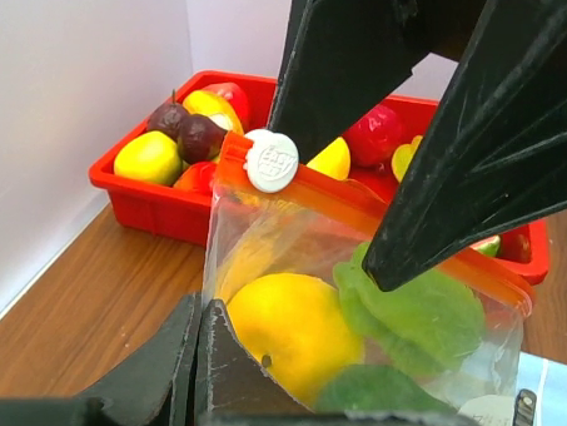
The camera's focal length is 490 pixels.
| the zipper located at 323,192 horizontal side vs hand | right |
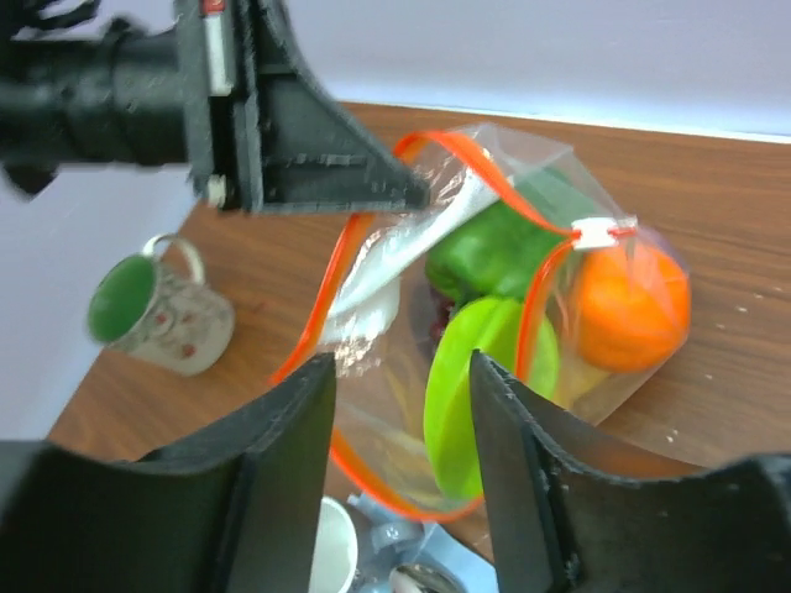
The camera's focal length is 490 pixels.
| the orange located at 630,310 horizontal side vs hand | right |
